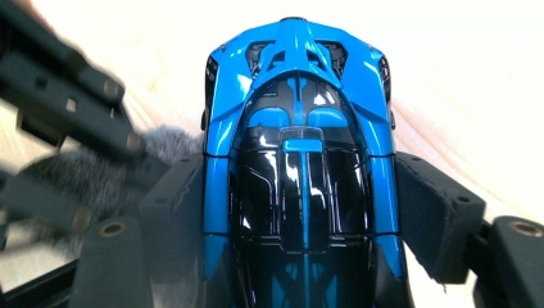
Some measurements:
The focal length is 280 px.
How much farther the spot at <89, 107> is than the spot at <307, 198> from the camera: 2.1 cm.
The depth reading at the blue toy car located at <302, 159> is 8.1 cm.
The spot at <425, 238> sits 7.3 cm from the camera.
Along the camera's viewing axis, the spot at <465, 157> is 18.0 cm out.
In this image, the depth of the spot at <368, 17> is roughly 23.1 cm.
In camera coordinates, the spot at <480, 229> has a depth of 6.4 cm.
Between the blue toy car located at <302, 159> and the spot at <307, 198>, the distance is 1.1 cm.
